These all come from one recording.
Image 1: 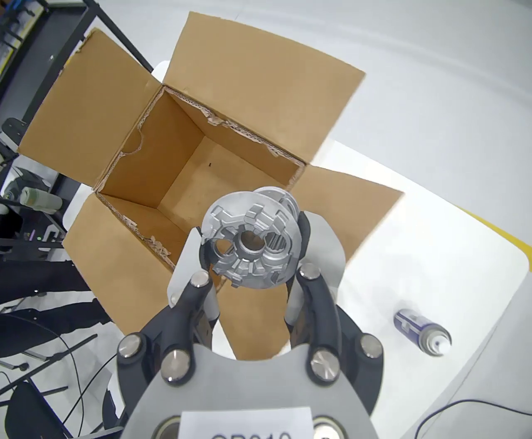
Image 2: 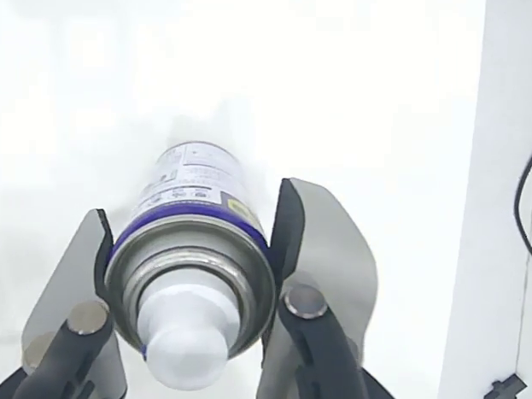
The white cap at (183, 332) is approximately 0.021 m in width.
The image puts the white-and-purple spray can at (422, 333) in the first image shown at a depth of 0.263 m.
